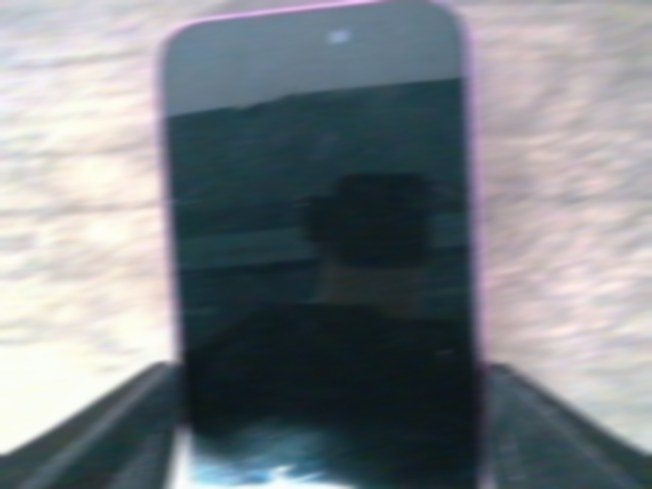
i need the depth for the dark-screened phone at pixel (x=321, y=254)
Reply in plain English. Around 0.088 m.
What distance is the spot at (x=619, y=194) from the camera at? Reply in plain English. It's about 0.093 m away.
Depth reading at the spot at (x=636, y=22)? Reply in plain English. That's 0.092 m.
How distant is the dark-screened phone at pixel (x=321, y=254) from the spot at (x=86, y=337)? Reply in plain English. That's roughly 0.071 m.
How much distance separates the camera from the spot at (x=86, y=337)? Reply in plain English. It's roughly 0.107 m from the lens.
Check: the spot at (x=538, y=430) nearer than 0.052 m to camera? No.
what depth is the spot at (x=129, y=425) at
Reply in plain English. Looks like 0.071 m.
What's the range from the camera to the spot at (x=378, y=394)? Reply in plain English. 0.088 m, roughly.
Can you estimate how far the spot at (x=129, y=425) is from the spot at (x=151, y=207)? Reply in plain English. I'd say 0.055 m.
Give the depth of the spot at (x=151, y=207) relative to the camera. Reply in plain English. 0.104 m from the camera.
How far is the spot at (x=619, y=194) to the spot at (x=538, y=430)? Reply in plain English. That's roughly 0.061 m.
